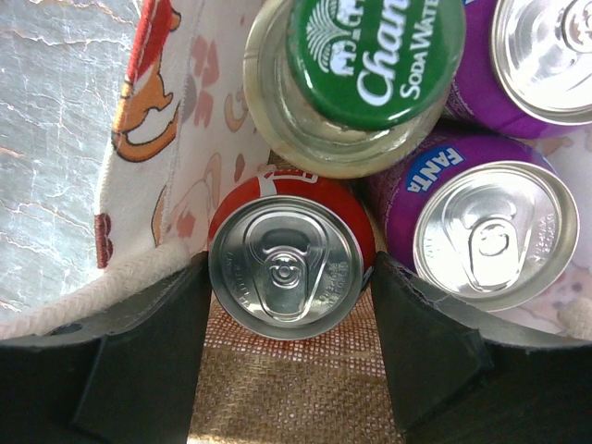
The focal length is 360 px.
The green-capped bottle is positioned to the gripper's right.
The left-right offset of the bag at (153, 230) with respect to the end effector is 1.7 in left.
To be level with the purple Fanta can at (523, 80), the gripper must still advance 0.6 in.
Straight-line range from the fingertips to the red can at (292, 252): 1.0 in.
